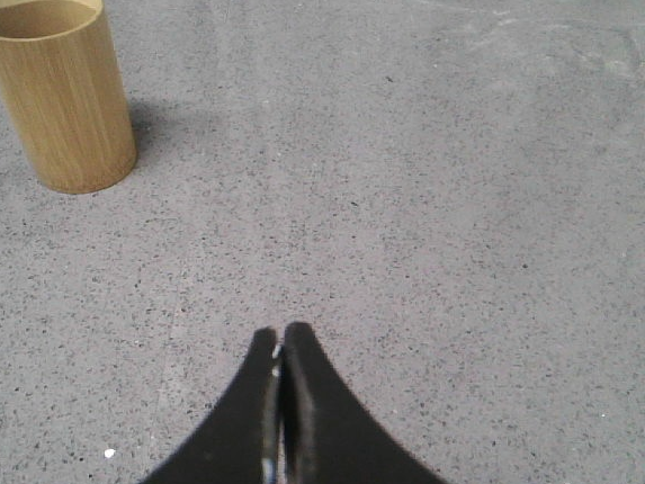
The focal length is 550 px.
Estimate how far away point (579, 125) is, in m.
0.493
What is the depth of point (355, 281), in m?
0.372
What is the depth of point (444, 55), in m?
0.568
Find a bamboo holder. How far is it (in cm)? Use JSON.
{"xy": [30, 60], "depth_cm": 33.4}
